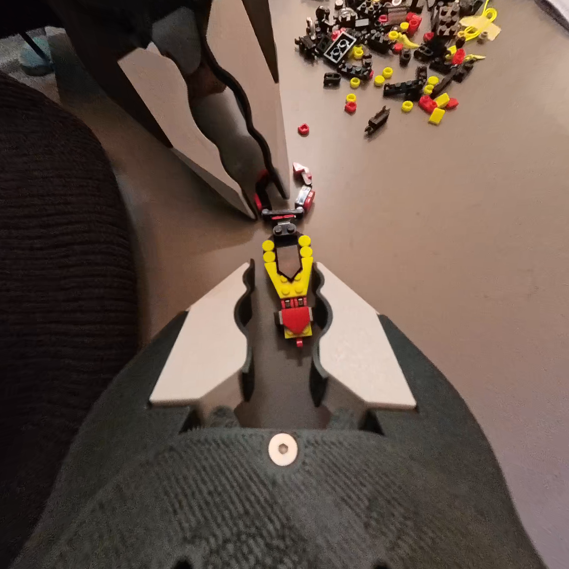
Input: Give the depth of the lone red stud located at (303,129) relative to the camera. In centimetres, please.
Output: ~19 centimetres
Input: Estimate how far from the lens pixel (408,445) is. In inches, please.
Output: ~2 inches
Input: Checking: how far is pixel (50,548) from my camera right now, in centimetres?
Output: ~4 centimetres
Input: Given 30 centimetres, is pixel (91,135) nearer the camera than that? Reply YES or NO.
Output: YES
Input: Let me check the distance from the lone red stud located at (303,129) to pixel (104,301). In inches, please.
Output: ~7 inches
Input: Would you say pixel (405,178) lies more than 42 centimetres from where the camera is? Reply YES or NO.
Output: NO
